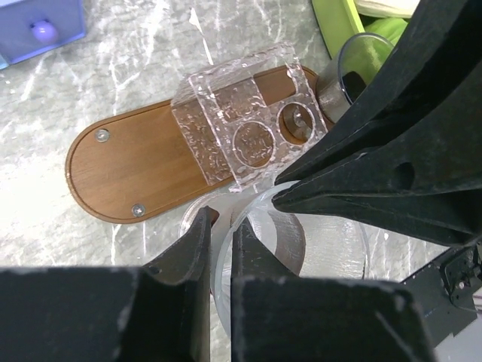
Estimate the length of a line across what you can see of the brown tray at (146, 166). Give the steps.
True size ~ 11.3 cm
Edge pixels: (71, 193), (185, 142)
Size in pixels = sqrt((185 - 71)**2 + (193 - 142)**2) = 125 px
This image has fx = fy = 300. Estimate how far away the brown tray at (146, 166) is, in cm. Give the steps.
Distance from the camera = focal length * true size / size in pixels = 300 * 11.3 / 125 = 27.1 cm
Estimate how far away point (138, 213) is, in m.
0.276
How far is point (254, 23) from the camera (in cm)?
36.8
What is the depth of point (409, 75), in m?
0.076
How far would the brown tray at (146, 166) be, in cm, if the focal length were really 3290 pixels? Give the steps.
Distance from the camera = focal length * true size / size in pixels = 3290 * 11.3 / 125 = 297.4 cm
